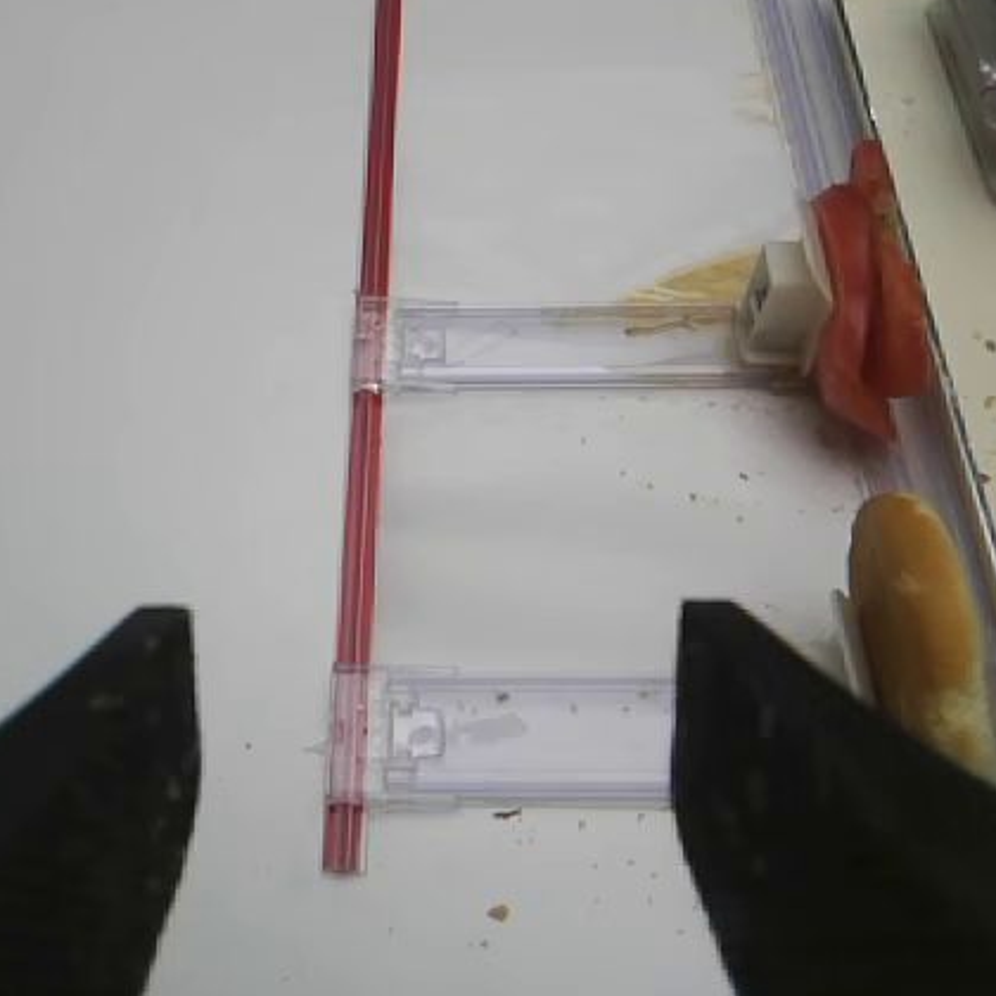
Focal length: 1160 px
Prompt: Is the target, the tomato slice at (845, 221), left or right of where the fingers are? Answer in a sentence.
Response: The lateral correction needed for the tomato slice at (845, 221) is to the right.

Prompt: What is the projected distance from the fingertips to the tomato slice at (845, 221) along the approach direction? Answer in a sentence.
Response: Depth-wise, along the approach, the tomato slice at (845, 221) lies in front of the fingers by 0.263 m.

